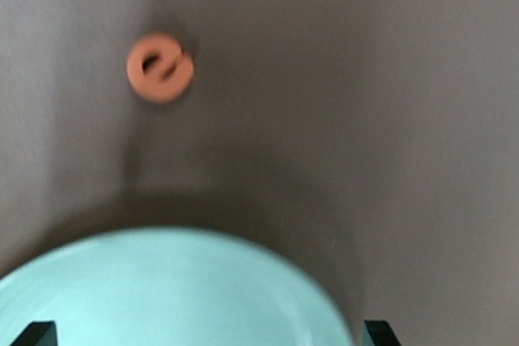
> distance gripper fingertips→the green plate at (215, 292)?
0.07 m
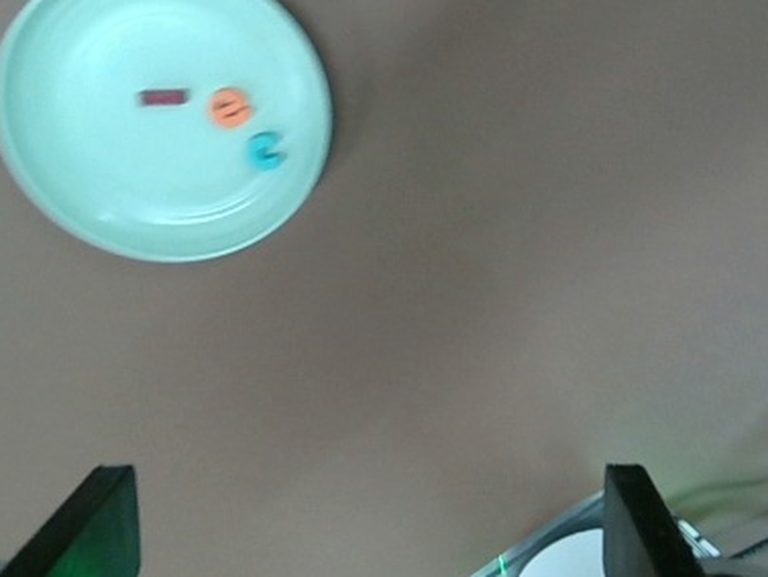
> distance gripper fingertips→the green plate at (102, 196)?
0.40 m
